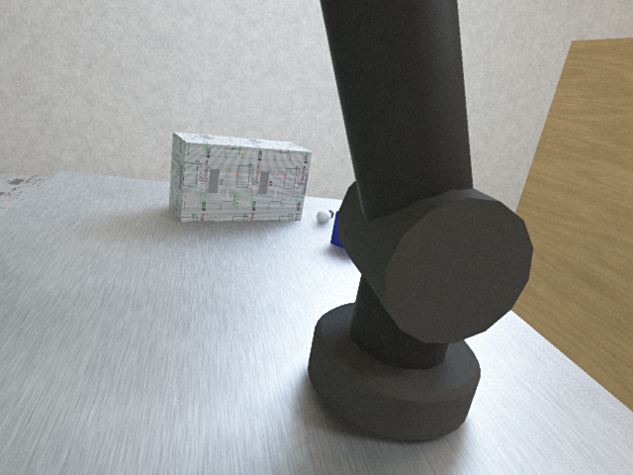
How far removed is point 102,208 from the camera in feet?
1.765

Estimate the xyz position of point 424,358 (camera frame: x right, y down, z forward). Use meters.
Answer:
(0.065, 0.073, 0.267)

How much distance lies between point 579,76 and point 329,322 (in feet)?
2.281

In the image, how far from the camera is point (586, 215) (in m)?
0.709

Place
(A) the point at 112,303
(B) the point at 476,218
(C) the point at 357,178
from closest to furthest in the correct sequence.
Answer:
(B) the point at 476,218
(C) the point at 357,178
(A) the point at 112,303

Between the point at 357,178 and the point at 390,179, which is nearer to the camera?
the point at 390,179

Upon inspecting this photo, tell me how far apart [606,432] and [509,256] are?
16.3 cm

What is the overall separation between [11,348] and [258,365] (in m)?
0.155

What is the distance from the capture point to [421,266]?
0.226 meters

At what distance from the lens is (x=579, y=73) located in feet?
2.441

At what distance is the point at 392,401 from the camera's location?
0.815 ft

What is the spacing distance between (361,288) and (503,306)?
3.25 inches

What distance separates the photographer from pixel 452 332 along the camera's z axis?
24.6cm

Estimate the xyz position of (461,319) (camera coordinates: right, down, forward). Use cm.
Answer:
(7.9, 4.5, 24.4)

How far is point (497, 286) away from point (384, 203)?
76mm

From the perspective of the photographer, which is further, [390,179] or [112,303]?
[112,303]

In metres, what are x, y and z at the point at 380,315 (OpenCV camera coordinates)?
(0.038, 0.046, 0.264)

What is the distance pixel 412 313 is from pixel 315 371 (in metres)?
0.084

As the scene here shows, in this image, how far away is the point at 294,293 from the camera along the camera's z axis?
41.2 centimetres

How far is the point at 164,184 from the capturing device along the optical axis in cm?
67.8

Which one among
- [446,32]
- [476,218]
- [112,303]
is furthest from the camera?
[112,303]

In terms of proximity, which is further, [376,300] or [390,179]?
[376,300]

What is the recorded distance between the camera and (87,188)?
0.599 meters
